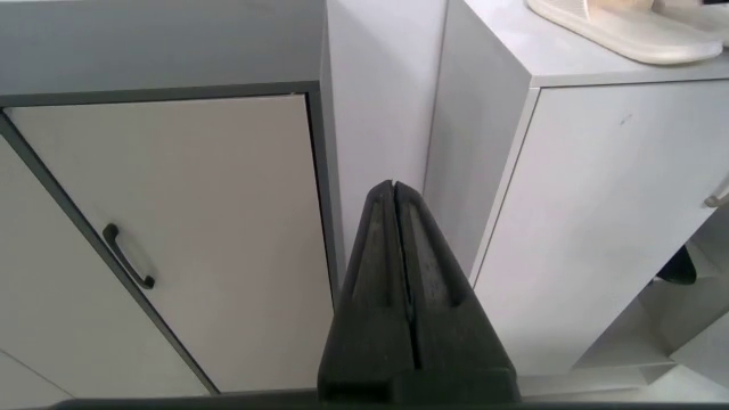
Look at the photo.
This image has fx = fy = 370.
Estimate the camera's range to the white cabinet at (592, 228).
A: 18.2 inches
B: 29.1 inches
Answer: A
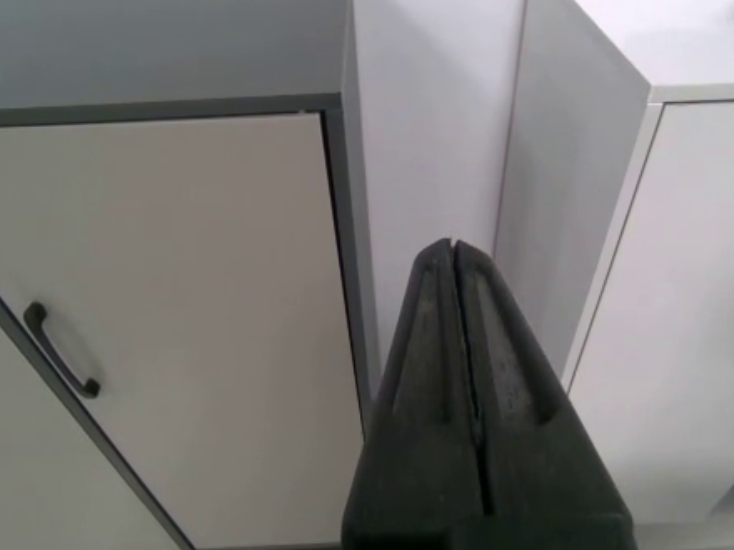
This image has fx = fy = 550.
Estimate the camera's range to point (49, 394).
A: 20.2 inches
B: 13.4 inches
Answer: A
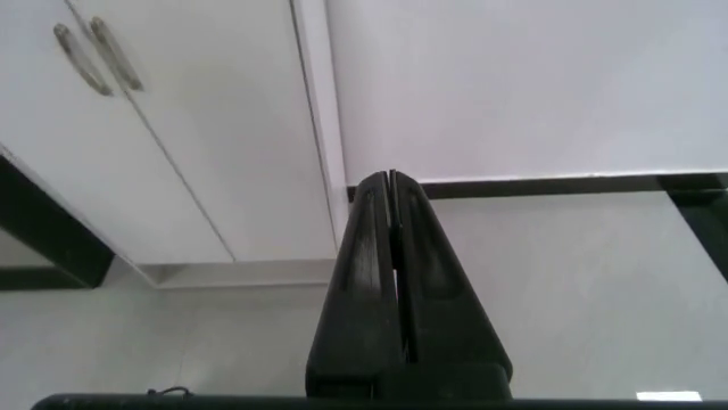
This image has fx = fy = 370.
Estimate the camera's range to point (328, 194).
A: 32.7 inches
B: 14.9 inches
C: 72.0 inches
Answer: A
